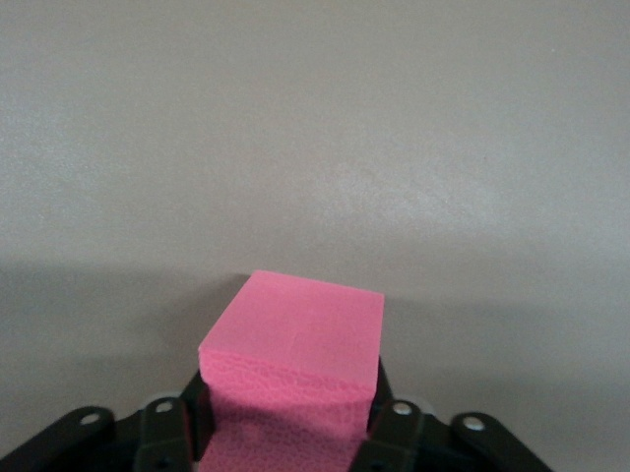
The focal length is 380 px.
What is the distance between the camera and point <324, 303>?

roughly 0.162 m

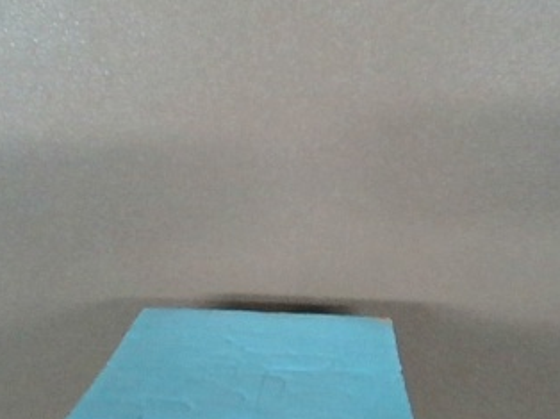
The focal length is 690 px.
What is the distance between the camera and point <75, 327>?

roughly 0.198 m

